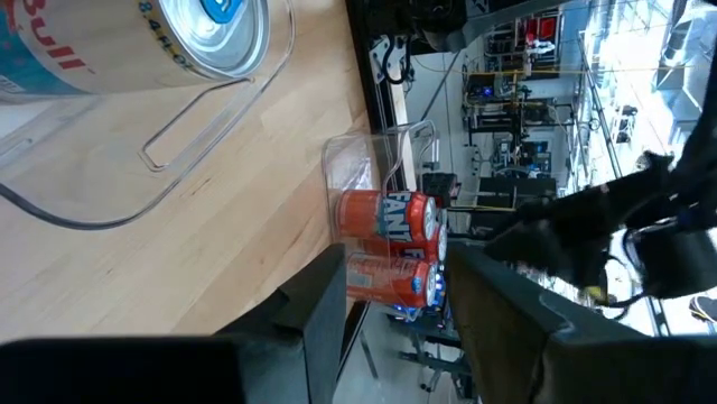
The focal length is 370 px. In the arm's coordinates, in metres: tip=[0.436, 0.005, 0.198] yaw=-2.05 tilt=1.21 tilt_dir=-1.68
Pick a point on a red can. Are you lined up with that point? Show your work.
Red can: at (394, 281)
Going straight down, the gripper lands at: (7, 235)
Offset right in the picture ≈ 0.345 m
Offset up in the picture ≈ -0.087 m
Picture right, in the arm's axes = (cos(yaw), sin(yaw)) = (cos(-2.05), sin(-2.05)) = (-0.461, -0.887)
Picture up, in the arm's axes = (-sin(yaw), cos(yaw)) = (0.887, -0.461)
Move = offset right · picture right + offset up · picture up = 0.345 · (-0.461, -0.887) + (-0.087) · (0.887, -0.461) = (-0.236, -0.266) m
Target = tip + move = (0.436, 0.005) + (-0.236, -0.266) = (0.200, -0.261) m
Distance to move = √((-0.236)² + (-0.266)²) = 0.356 m
Lined up (within 0.02 m)? 0.356 ≥ 0.02, so no
